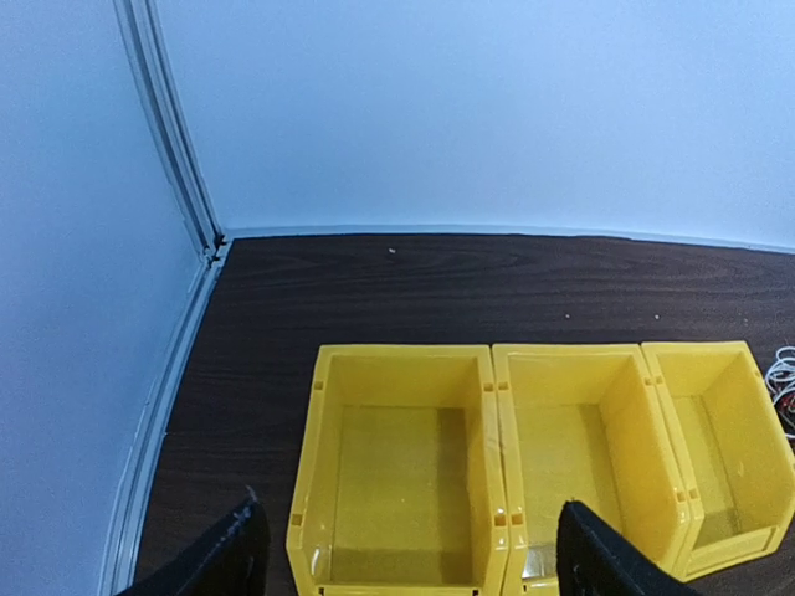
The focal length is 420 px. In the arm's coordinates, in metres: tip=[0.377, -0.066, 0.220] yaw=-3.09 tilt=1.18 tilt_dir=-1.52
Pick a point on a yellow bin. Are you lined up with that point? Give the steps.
Yellow bin: at (399, 512)
Going straight down, the gripper lands at: (411, 592)
Gap right in the picture ~ -0.010 m
Gap up in the picture ~ 0.061 m
Picture right, in the arm's axes = (cos(yaw), sin(yaw)) = (cos(-3.09), sin(-3.09)) = (-0.999, -0.052)
Picture up, in the arm's axes = (-sin(yaw), cos(yaw)) = (0.052, -0.999)
Move = gap right * picture right + gap up * picture up = -0.010 * (-0.999, -0.052) + 0.061 * (0.052, -0.999) = (0.013, -0.060) m
Goal = tip + move = (0.377, -0.066) + (0.013, -0.060) = (0.390, -0.126) m
Length of the move = sqrt(0.013**2 + (-0.060)**2) = 0.061 m
Lined up (within 0.02 m)? 0.061 >= 0.02, so no
